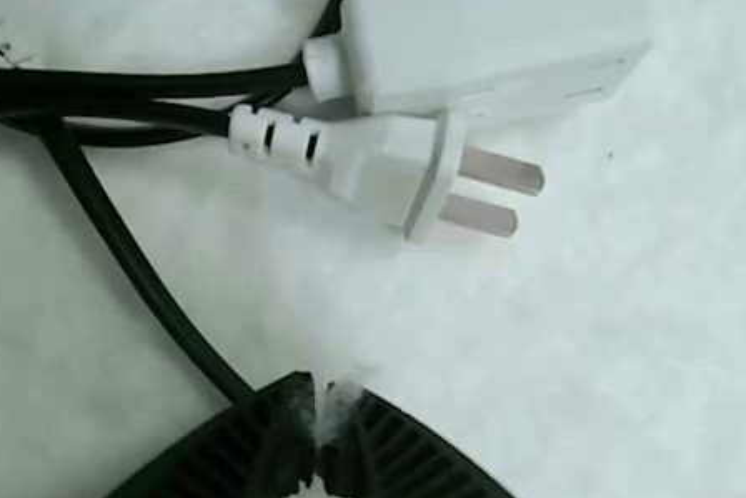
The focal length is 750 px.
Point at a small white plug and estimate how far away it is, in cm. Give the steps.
Location: (393, 165)
Endpoints: (383, 220), (388, 116)
Apparent size = sqrt((388 - 383)^2 + (220 - 116)^2) = 104 px
True size ≈ 1.8 cm
Distance from the camera = focal length * true size / apparent size = 750 * 1.8 / 104 = 13.0 cm
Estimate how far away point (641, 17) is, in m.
0.13
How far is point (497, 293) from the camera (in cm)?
14.3
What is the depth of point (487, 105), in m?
0.14
